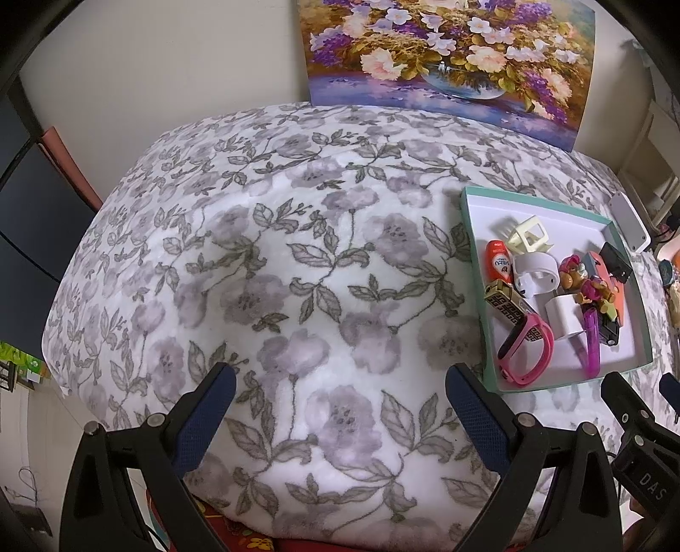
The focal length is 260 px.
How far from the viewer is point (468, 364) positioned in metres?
0.212

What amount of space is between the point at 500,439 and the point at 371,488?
16.6 cm

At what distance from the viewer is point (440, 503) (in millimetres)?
158

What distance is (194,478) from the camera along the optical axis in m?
0.183

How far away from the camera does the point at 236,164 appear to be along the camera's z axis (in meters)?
0.382

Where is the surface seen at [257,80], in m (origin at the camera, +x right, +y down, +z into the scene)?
(-0.194, -0.506, 0.451)

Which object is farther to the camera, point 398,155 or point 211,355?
point 398,155

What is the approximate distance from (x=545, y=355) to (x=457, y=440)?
0.358 ft

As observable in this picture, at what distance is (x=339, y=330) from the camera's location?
24.1cm

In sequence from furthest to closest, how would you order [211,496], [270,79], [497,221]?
1. [270,79]
2. [497,221]
3. [211,496]

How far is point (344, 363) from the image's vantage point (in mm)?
227

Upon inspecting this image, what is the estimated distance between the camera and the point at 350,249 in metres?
0.279

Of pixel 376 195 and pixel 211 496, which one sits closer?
pixel 211 496

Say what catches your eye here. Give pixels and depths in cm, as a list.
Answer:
- teal-rimmed tray (468,221): 25.5 cm
- pink wristband (527,353): 20.5 cm

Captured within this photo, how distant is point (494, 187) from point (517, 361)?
0.799 ft

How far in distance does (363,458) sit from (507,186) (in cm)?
38.8

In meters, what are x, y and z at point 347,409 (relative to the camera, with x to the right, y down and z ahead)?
(0.007, 0.101, 0.208)

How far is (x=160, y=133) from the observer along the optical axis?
572mm
